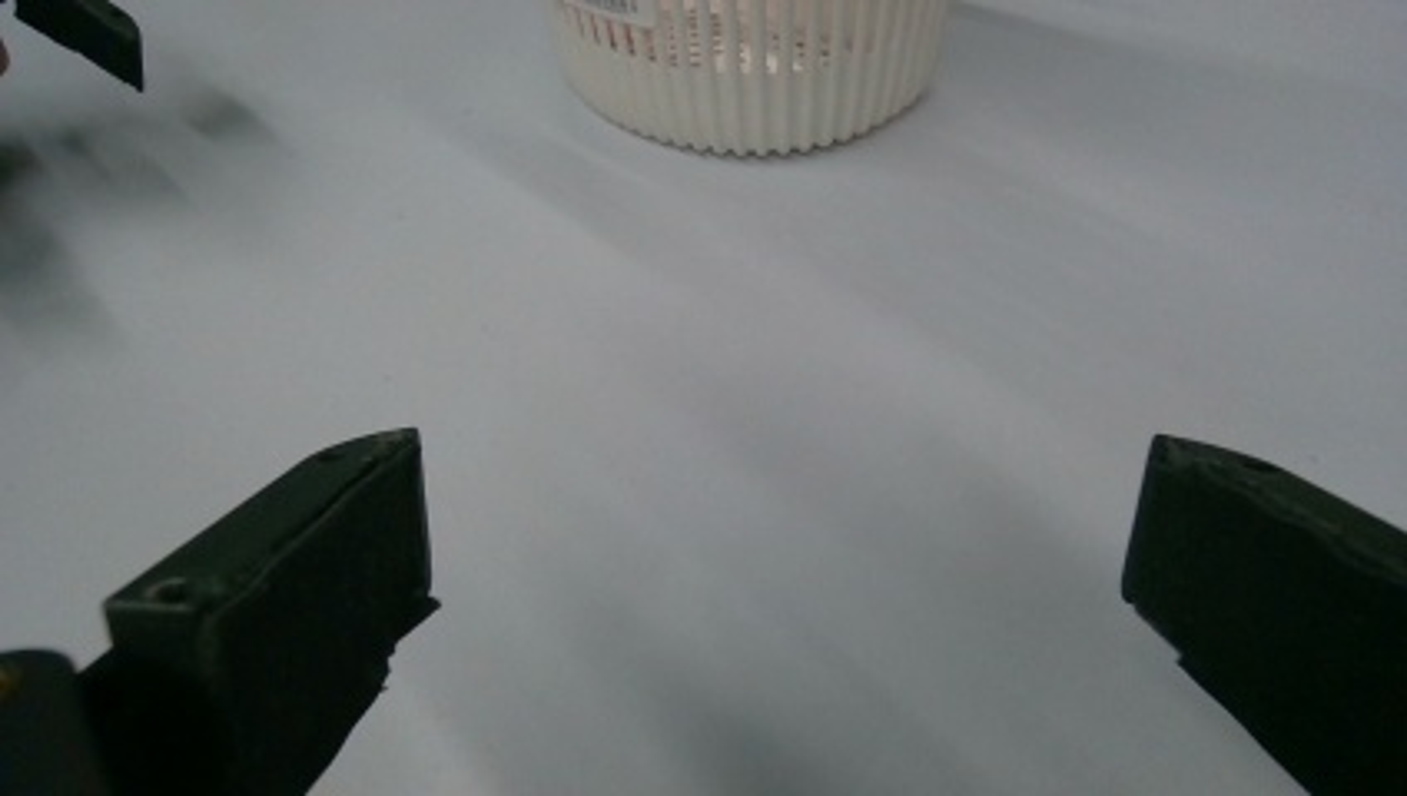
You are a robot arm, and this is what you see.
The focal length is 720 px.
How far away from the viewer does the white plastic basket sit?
It's about 8.5 inches away.
